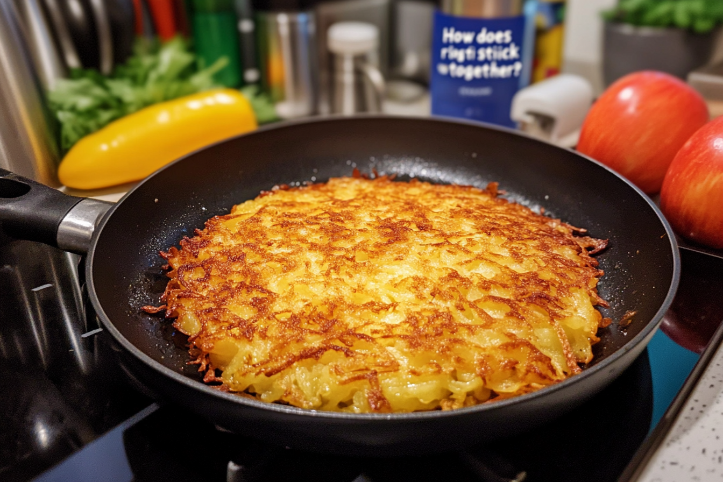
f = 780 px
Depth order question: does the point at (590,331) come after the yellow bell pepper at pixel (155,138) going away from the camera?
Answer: No
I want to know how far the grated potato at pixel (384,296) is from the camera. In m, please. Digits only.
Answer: 0.39
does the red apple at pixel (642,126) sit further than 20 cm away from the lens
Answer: Yes
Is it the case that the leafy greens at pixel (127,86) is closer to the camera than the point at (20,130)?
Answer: No
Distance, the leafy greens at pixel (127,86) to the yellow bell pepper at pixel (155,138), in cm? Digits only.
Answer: 6
